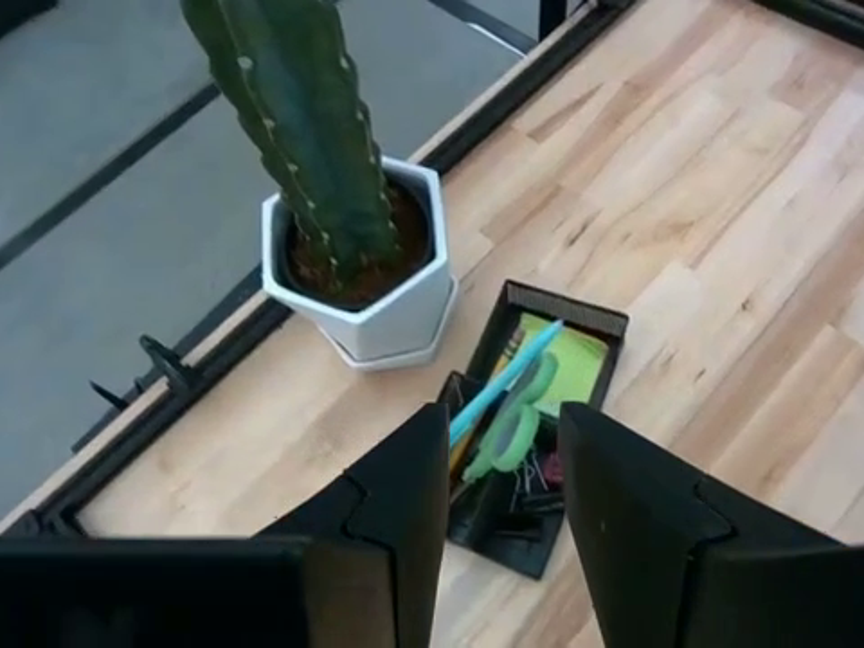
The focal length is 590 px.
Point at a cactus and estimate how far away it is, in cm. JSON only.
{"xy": [283, 71], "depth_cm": 27.0}
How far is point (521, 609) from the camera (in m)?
0.42
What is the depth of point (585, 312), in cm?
49.4
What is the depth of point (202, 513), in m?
0.48
